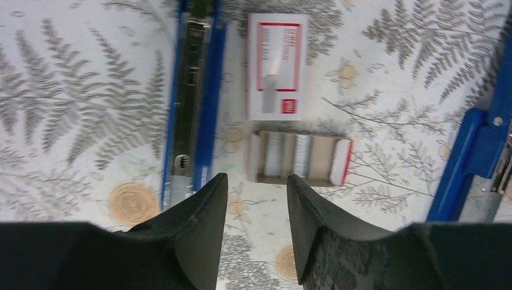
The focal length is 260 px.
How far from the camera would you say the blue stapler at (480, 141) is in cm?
19.4
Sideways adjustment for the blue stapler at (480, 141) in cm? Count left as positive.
-16.8
